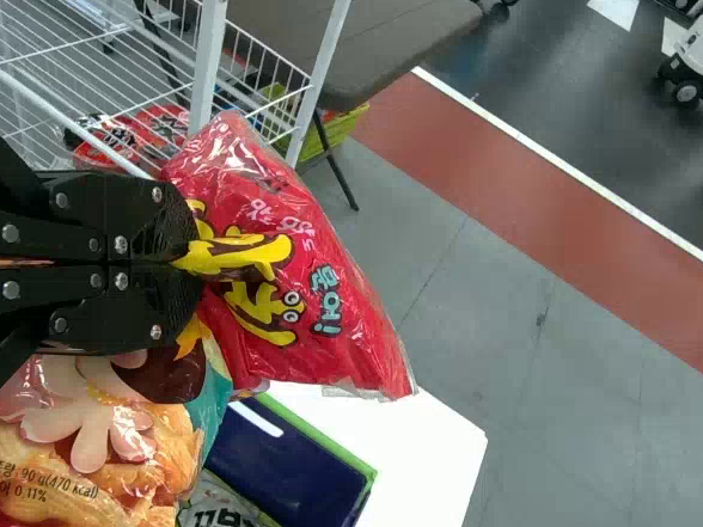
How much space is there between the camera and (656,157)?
3065mm

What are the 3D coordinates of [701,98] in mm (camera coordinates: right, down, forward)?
(2970, -1407, 3897)

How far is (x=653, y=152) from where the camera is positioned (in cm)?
309.7

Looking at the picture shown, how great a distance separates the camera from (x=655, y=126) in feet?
11.173

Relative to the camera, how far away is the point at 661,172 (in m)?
2.942

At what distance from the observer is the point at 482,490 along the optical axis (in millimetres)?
1246

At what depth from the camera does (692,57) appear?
12.163 feet

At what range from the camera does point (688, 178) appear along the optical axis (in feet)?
9.931

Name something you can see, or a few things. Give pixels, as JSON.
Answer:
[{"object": "crate", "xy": [295, 465]}, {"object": "snack bag", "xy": [318, 287]}]

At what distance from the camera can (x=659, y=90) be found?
12.956 feet
